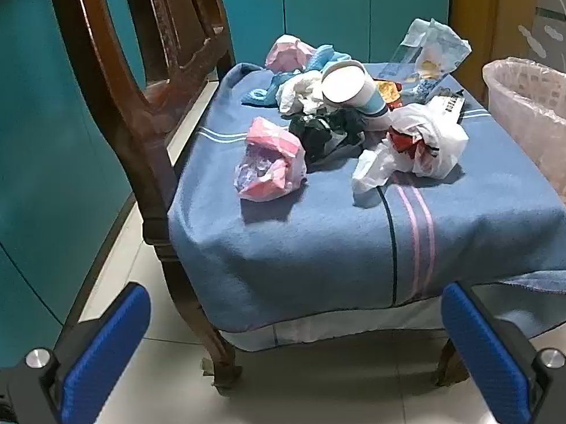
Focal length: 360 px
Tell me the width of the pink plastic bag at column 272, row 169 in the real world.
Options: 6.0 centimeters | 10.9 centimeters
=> 6.0 centimeters
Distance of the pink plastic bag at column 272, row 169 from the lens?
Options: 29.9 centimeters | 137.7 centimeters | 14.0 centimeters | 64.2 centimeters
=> 29.9 centimeters
